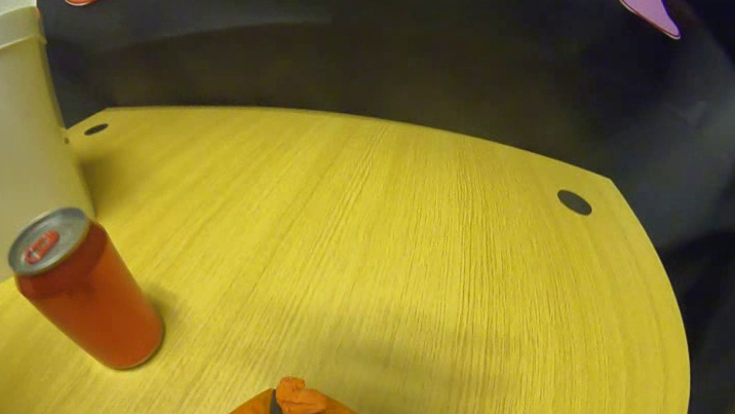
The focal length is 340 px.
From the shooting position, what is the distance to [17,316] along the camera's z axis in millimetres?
150

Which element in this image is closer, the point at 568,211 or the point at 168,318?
the point at 168,318

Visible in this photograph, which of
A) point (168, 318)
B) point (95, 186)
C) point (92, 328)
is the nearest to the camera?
point (92, 328)

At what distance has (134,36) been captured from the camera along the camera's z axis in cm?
40.1

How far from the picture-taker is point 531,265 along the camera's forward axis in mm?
295

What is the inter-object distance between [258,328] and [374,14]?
1.496ft

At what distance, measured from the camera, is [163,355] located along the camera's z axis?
0.556 feet

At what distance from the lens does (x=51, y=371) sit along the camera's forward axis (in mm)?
126

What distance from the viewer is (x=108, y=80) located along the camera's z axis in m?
0.481

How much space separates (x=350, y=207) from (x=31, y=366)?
34.8 cm

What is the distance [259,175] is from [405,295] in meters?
0.233

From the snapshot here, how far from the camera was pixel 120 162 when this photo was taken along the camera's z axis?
38.2cm

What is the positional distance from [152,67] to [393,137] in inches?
18.23

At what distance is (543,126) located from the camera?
1.551 ft

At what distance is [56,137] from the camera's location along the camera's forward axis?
7.79 inches

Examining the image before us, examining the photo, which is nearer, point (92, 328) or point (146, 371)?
point (92, 328)

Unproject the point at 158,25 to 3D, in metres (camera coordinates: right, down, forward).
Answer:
(-0.322, -0.379, 0.399)

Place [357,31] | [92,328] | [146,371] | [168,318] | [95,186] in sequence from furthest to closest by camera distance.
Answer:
[357,31] > [95,186] > [168,318] > [146,371] > [92,328]

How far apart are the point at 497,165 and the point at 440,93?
0.147 metres

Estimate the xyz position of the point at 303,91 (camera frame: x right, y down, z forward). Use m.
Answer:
(-0.097, -0.222, 0.515)

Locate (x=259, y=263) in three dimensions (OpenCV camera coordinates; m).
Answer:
(-0.089, 0.052, 0.256)

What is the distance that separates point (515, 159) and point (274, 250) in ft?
1.351
